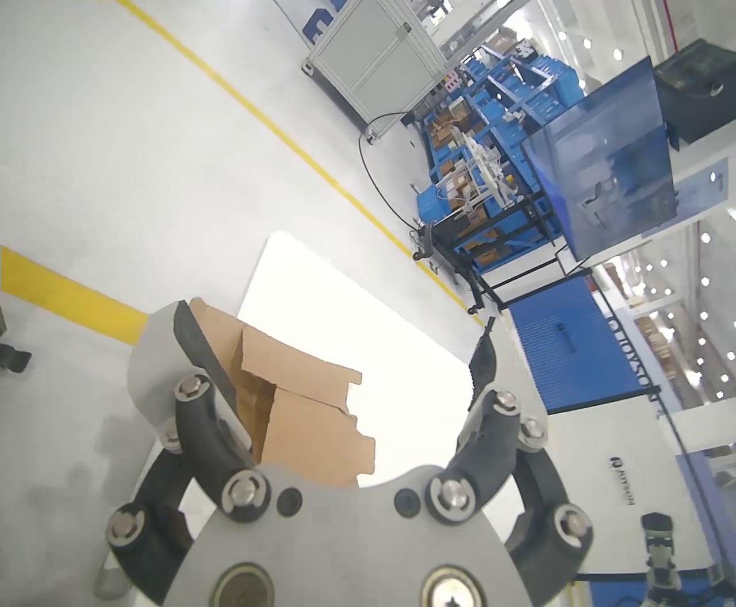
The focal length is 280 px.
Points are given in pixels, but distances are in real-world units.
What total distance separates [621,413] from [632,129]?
2380 millimetres

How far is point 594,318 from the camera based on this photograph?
293.3 centimetres

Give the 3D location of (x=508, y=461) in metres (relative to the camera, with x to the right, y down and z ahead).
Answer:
(0.040, 0.039, 0.069)

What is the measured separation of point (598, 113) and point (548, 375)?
8.356ft

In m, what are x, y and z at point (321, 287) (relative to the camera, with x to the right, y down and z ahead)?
(-0.044, -0.031, 0.398)

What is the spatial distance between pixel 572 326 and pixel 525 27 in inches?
207.68

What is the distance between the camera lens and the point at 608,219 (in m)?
2.13

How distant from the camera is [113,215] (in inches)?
31.67

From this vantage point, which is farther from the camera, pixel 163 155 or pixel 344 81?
pixel 344 81

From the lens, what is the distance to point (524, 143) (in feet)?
5.80

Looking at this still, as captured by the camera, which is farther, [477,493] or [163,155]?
[163,155]

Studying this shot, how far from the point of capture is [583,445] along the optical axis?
2.51 metres

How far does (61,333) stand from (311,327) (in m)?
0.71

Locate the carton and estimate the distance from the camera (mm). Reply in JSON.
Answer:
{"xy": [311, 414], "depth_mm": 278}

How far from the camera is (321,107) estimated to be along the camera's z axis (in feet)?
7.52

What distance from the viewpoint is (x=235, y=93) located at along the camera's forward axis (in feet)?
4.87

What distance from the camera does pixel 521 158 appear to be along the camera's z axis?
2.97 m
